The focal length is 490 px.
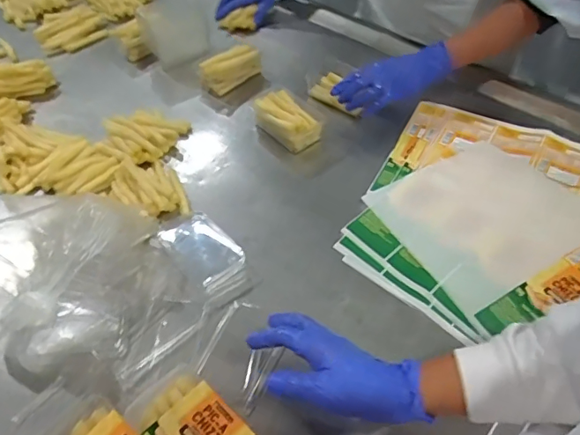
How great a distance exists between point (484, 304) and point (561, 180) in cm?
25.1

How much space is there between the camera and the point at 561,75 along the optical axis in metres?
1.105

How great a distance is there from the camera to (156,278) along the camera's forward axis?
24.91 inches

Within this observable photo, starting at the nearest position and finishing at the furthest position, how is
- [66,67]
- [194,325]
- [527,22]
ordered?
[194,325]
[527,22]
[66,67]

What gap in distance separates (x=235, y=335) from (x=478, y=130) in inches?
19.92

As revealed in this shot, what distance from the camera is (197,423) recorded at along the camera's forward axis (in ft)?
1.426

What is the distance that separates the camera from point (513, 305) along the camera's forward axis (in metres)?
0.585

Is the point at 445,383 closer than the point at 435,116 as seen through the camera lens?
Yes

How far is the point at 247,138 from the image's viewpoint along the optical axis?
79.8 centimetres

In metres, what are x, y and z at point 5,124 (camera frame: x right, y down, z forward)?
(-0.456, -0.149, 0.793)

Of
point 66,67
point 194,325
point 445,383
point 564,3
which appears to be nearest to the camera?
point 445,383

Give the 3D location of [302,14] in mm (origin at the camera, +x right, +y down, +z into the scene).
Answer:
(27, -425, 1033)

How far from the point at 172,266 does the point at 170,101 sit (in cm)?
36.4

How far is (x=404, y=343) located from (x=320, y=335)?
17.1 cm

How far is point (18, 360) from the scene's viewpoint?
1.801 ft

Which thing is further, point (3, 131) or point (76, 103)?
point (76, 103)

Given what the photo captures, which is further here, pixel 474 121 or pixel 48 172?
pixel 474 121

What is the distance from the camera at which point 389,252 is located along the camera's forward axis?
64.8cm

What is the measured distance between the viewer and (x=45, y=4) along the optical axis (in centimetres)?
106.7

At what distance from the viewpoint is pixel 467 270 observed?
60.7cm

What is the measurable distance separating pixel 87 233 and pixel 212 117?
12.92 inches

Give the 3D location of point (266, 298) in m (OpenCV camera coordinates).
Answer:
(-0.029, 0.100, 0.614)

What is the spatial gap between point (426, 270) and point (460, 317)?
2.78 inches
